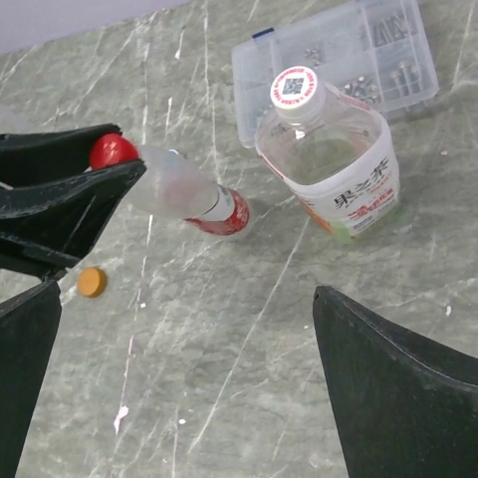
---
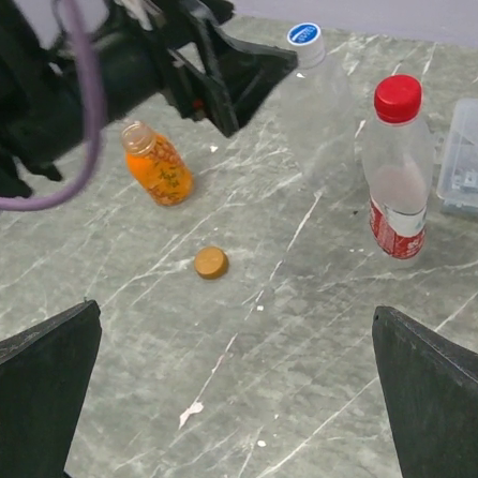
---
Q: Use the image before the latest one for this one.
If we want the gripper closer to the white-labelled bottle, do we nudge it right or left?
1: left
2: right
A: 2
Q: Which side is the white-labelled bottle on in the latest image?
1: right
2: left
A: 1
